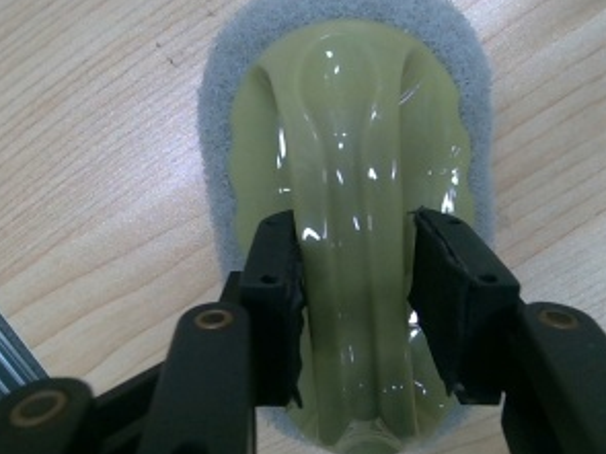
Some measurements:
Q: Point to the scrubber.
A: column 354, row 181
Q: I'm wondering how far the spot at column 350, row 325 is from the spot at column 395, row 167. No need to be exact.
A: 33 millimeters
